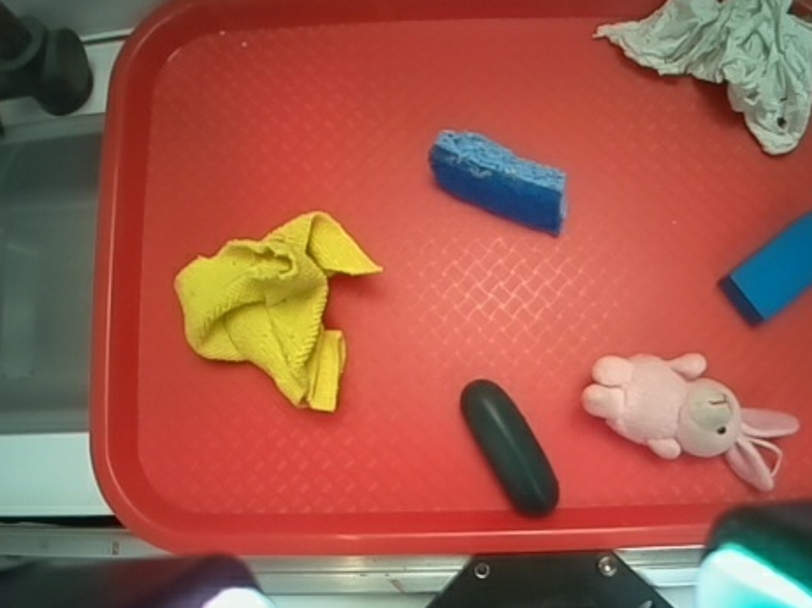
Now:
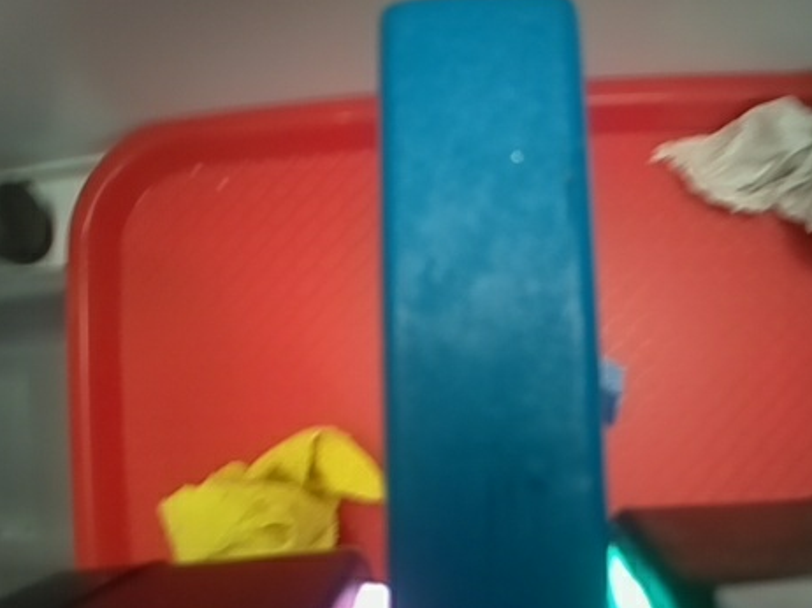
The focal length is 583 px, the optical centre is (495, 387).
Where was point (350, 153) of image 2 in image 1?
[350, 23]
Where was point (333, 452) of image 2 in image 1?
[325, 236]
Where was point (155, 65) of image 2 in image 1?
out of view
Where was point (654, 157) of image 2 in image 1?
[596, 34]
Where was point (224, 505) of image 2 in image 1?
[233, 270]
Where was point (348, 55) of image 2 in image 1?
out of view
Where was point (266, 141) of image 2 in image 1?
[282, 11]
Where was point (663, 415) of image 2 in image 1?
[599, 232]
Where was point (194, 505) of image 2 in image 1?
[207, 271]
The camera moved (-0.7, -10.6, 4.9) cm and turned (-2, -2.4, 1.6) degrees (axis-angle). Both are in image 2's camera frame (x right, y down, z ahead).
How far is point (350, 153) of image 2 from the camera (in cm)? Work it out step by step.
Match in image 1: (350, 23)
Lens distortion: too large to triangulate
Depth ≈ 26.1 cm
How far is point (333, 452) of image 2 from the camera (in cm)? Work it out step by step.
Match in image 1: (325, 236)
Lens distortion: small
With the camera's turn undone = (325, 236) rotated by (2, 2.4, -1.6) degrees = (345, 220)
Parallax in y = 220 - 452 = -232 px
Pixels from centre = 220 - 387 = -167 px
Depth = (focal length × move down - pixels from centre × move ahead) / parallax = (583 × (-10.6) - (-167) × 4.9) / (-232) = (-6179.8 - (-818.3)) / (-232) = -5361.5 / (-232) = 23.1 cm
